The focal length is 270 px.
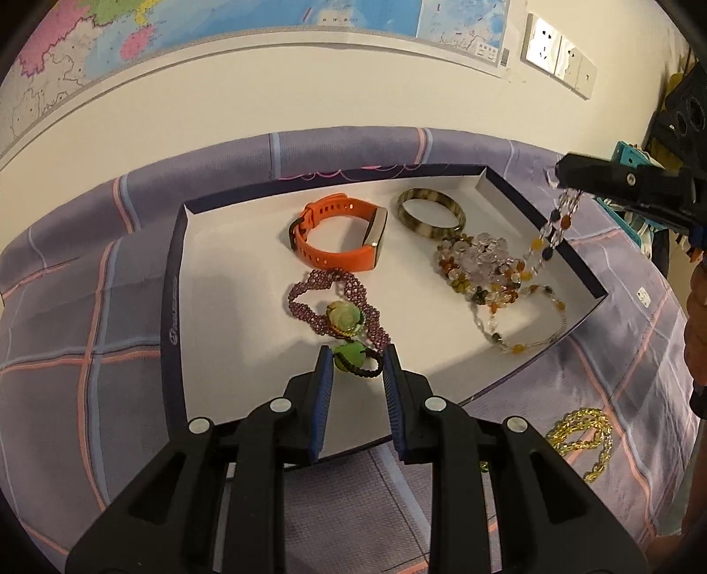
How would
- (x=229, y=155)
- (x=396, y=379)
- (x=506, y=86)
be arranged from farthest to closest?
1. (x=506, y=86)
2. (x=229, y=155)
3. (x=396, y=379)

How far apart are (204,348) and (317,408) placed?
0.089 meters

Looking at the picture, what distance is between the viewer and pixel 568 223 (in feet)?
0.354

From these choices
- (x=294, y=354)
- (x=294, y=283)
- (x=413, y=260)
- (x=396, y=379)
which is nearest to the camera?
(x=396, y=379)

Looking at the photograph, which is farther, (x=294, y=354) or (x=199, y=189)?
(x=199, y=189)

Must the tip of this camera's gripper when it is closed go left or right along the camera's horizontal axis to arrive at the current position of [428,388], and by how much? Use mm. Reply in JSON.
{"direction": "right", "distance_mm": 26}

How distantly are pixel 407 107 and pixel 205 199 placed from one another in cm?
23.6

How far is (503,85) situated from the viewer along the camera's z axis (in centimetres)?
25.8

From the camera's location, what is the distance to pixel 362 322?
14.8cm

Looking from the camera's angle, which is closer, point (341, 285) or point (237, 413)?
point (237, 413)

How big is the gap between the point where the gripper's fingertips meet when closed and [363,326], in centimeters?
2.2

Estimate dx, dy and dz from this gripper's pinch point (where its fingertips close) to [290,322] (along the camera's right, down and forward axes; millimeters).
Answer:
(-37, -13, 18)

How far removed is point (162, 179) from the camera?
0.644 ft

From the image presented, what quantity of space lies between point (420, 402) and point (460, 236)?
15.1 centimetres

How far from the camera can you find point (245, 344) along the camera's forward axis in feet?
0.449

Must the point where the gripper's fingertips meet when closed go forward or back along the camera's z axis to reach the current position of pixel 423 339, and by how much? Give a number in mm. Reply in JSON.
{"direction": "forward", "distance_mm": 21}

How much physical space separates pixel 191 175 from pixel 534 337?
31.6 cm

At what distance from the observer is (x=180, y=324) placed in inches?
4.82

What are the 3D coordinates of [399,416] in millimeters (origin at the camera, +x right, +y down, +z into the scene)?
(13, 41, 76)

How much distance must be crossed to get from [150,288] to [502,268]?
25.3 centimetres

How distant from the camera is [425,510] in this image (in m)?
0.092

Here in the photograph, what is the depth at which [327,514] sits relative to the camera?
3.52 inches

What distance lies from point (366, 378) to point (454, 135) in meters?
0.307

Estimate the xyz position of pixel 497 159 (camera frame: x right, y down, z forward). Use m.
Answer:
(0.206, -0.182, 0.326)

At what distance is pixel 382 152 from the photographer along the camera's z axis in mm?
267

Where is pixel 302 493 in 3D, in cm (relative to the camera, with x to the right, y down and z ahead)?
(-2.4, 9.5, 9.5)
